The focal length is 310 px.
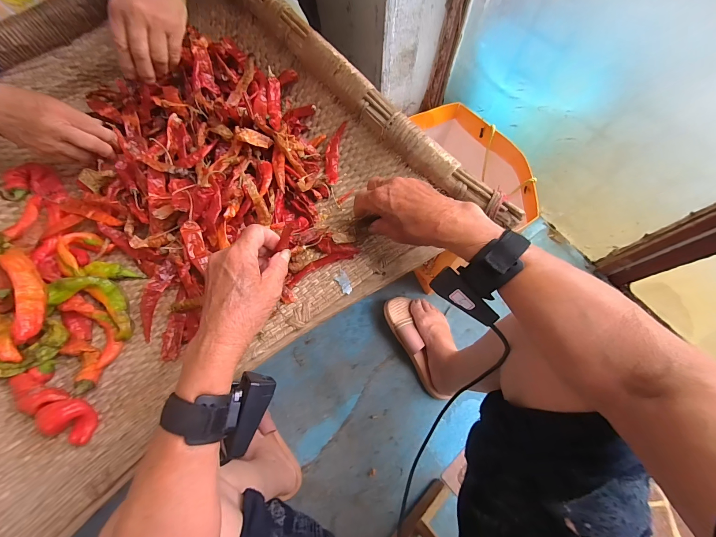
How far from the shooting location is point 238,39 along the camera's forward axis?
49.1 centimetres

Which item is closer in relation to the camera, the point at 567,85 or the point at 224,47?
the point at 224,47

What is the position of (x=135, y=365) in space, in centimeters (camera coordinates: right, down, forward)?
(-26.2, 11.4, 36.6)

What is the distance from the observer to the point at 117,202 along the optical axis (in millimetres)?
406

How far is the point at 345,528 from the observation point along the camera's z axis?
0.638 m

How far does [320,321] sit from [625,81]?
0.669 m

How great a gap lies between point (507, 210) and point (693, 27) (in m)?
0.417

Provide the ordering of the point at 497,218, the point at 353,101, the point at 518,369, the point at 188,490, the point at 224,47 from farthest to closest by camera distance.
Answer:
the point at 224,47 → the point at 353,101 → the point at 497,218 → the point at 518,369 → the point at 188,490

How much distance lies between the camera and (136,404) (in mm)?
341

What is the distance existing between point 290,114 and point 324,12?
1.591 ft

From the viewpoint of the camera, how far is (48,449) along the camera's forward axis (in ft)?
1.044

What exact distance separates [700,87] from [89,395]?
36.62 inches

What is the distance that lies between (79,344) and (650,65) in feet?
3.026

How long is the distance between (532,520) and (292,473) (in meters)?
0.477

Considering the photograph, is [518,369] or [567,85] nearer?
[518,369]

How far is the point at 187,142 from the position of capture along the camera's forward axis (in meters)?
0.411

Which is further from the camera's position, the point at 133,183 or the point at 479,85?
the point at 479,85

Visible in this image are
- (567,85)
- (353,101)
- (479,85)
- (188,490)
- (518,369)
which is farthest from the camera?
(479,85)

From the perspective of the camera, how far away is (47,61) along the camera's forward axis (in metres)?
0.453

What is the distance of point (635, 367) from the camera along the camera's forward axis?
8.75 inches

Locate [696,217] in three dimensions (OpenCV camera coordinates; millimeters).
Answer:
(608, -92, 559)

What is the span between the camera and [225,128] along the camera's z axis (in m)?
0.411

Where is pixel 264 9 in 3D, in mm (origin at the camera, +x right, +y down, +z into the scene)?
(-132, -367, 440)
